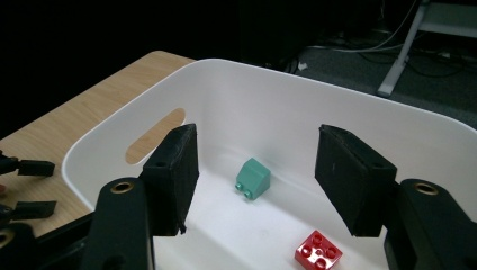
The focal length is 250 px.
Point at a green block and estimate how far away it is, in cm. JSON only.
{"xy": [253, 179], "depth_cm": 28.9}
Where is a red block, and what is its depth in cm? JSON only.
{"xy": [317, 254], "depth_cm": 22.9}
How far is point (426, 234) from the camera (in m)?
0.053
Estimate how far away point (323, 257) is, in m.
0.227
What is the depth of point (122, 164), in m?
0.233
